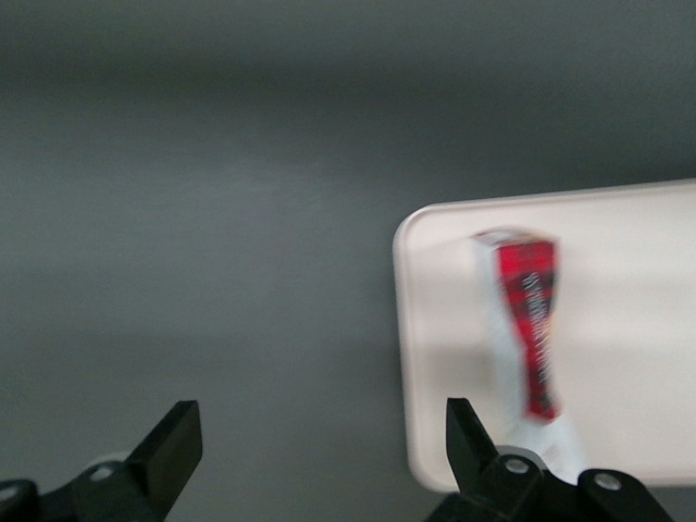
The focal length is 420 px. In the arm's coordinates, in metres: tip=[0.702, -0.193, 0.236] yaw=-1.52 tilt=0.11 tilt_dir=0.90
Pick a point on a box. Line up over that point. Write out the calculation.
Box: at (527, 317)
Where the gripper would land: (356, 298)
Offset right in the picture ~ 0.126 m
Offset up in the picture ~ 0.003 m
Picture right, in the arm's axes = (cos(yaw), sin(yaw)) = (cos(-1.52), sin(-1.52)) = (0.051, -0.999)
Picture up, in the arm's axes = (-sin(yaw), cos(yaw)) = (0.999, 0.051)
Move = offset right * picture right + offset up * picture up = 0.126 * (0.051, -0.999) + 0.003 * (0.999, 0.051) = (0.009, -0.126) m
New position = tip + move = (0.702, -0.193) + (0.009, -0.126) = (0.711, -0.319) m
Length of the move = sqrt(0.009**2 + (-0.126)**2) = 0.126 m
Already lined up (within 0.02 m)? 0.126 >= 0.02, so no
